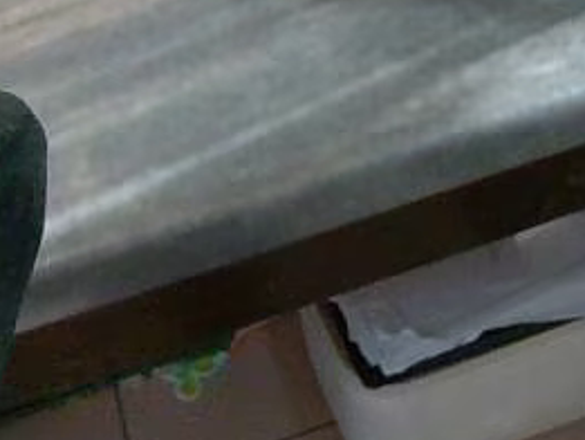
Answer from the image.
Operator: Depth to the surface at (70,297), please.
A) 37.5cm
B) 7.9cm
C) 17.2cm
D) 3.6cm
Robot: C
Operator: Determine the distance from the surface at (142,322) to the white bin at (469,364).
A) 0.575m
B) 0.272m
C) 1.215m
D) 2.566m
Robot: A
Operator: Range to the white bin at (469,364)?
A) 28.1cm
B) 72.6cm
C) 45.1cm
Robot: B
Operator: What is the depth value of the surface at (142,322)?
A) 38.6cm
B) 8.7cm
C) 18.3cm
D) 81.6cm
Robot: C
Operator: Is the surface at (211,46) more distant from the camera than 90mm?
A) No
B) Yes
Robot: B
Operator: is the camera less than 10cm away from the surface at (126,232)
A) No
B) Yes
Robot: A
